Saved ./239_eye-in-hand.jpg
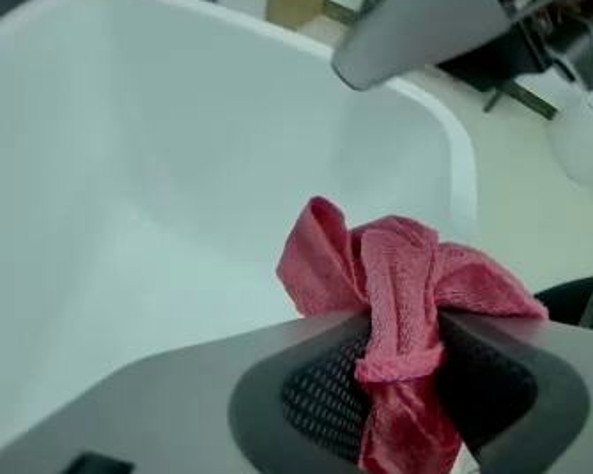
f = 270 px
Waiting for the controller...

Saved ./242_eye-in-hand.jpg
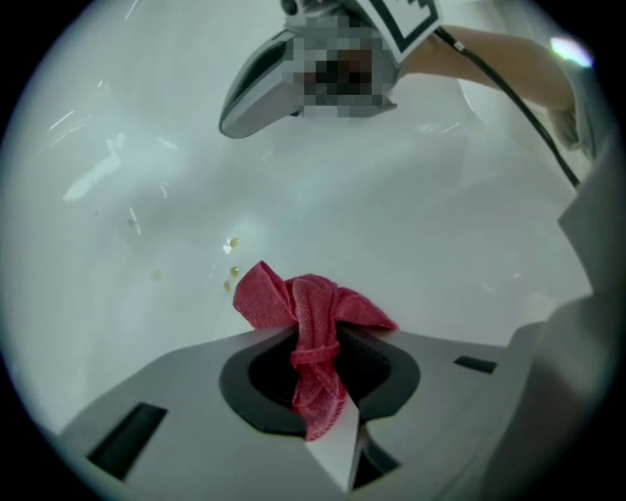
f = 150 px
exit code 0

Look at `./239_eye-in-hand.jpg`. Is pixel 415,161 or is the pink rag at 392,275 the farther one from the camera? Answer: pixel 415,161
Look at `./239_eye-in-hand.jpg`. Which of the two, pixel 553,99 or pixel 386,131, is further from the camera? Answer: pixel 553,99
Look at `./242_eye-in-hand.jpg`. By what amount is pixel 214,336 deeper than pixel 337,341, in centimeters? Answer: about 4.7 cm
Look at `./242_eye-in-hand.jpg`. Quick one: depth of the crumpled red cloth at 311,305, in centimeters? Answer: about 9.0 cm
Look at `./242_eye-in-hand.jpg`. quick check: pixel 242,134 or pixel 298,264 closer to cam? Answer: pixel 242,134
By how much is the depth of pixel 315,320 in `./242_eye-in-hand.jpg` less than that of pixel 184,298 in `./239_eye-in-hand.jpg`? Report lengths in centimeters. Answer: 46.3 cm
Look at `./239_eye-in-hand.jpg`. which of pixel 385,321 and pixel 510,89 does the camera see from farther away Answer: pixel 510,89
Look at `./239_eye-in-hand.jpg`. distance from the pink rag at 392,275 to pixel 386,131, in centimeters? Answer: about 27.4 cm
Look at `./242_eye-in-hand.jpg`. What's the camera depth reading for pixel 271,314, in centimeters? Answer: about 9.8 cm
